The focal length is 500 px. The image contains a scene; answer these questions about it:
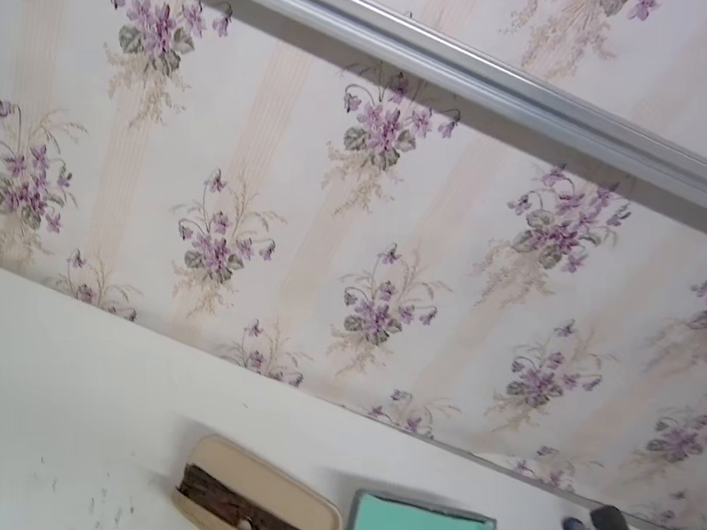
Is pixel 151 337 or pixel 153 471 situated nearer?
pixel 153 471

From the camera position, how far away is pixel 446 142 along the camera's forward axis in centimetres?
54.0

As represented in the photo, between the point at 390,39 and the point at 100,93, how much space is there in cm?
27.4

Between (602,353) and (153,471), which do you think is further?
(602,353)

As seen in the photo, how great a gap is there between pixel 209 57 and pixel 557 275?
0.42m

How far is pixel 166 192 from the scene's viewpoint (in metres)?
0.53

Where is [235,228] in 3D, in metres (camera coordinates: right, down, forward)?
(-0.133, -0.038, 0.554)

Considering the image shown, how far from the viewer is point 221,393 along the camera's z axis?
1.878 feet

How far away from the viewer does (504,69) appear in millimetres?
500

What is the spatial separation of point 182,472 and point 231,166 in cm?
30.1

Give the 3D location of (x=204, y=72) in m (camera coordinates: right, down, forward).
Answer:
(-0.144, -0.172, 0.481)

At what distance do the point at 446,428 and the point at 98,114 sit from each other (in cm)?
56.9

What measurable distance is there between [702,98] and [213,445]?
0.53m

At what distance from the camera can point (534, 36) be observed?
1.700 feet

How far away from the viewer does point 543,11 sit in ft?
1.67

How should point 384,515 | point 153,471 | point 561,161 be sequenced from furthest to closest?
point 561,161 → point 384,515 → point 153,471

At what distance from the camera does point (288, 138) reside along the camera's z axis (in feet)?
1.70

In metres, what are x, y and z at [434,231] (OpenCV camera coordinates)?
(0.077, -0.030, 0.583)

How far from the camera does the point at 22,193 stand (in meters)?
0.50

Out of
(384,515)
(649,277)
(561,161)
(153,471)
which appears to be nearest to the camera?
(153,471)

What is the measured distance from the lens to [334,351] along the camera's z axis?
2.110 feet

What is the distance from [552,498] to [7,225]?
773mm

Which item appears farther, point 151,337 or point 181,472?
point 151,337
